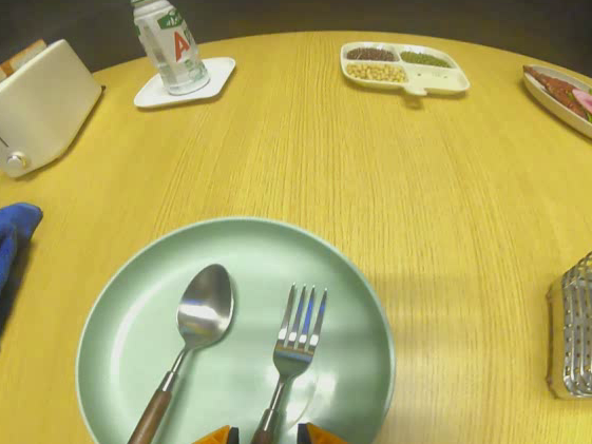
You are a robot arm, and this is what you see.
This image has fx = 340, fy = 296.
(1) Estimate how far from the lens pixel (328, 248) is.
Solution: Roughly 19.7 centimeters.
(2) how far is the fork at (296, 334) from the divided dish at (406, 69) in real life
Solution: Roughly 39.7 centimeters.
(3) please estimate depth for the fork at (296, 334)
Solution: Roughly 18.9 centimeters.
(4) what depth is the pale green plate at (352, 365) at
Solution: Roughly 17.0 centimeters.
